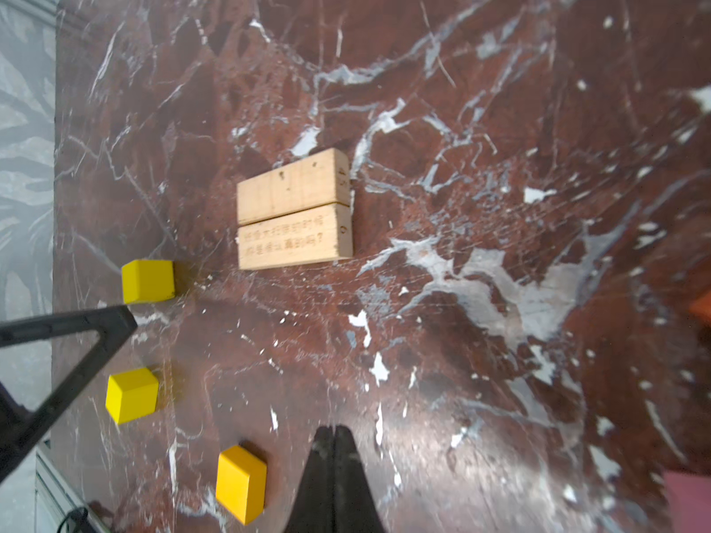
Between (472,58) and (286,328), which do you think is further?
(286,328)

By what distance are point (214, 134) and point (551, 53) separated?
8.32 inches

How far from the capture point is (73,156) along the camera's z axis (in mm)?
407

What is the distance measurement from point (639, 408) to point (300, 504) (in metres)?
0.108

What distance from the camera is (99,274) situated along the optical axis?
343mm

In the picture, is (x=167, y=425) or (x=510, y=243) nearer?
(x=510, y=243)

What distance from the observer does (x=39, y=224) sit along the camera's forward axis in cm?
49.8

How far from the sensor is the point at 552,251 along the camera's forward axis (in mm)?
115

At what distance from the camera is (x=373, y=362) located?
150 mm

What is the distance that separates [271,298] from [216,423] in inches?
4.19

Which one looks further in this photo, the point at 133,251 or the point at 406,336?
the point at 133,251

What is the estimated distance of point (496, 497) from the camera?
121mm

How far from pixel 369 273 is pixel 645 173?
4.03 inches

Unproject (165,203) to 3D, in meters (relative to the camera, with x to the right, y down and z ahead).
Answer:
(-0.175, -0.054, 0.261)

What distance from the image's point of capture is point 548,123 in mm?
116

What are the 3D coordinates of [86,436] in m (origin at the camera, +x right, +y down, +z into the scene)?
(-0.349, 0.207, 0.358)

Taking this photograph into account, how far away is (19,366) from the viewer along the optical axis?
0.473 m

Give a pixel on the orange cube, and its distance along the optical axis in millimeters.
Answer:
(241,482), 177 millimeters
